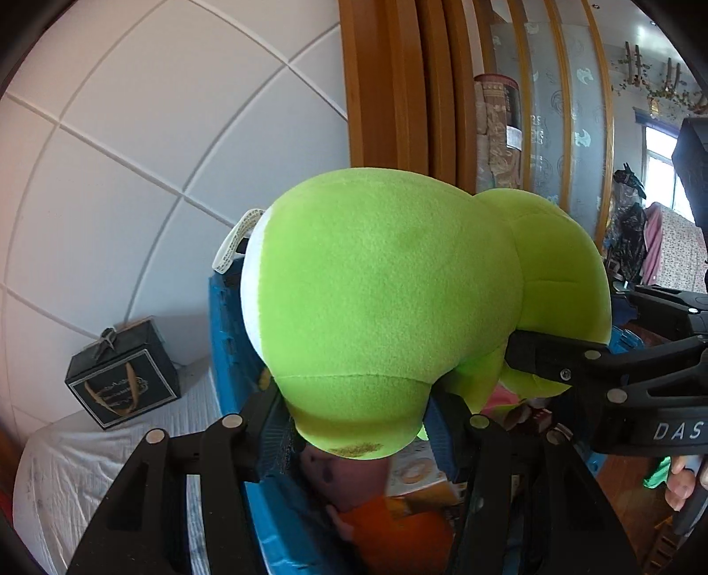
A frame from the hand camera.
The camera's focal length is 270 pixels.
lens-to-big green plush toy located at (398, 283) distance: 81 mm
camera depth of the spot at pixel (372, 420): 92 mm
the big green plush toy located at (398, 283) to the spot at pixel (372, 360) dist: 26 mm
3D distance between the spot at pixel (286, 254) and the spot at pixel (344, 219): 21 mm
lens-to-spot at pixel (159, 304) distance: 539 mm
viewer distance to the spot at pixel (372, 360): 85 mm
the spot at pixel (344, 219) range from camera: 80 mm
